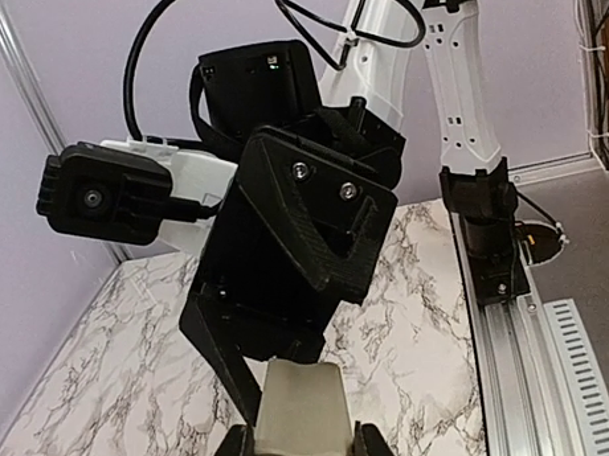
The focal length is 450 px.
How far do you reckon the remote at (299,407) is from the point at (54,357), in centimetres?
79.5 centimetres
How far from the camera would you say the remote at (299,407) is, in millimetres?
106 millimetres
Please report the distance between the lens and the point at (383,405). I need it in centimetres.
45.0 centimetres
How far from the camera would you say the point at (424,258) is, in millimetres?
628 millimetres
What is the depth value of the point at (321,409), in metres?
0.106 metres
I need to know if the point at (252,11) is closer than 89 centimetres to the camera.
yes
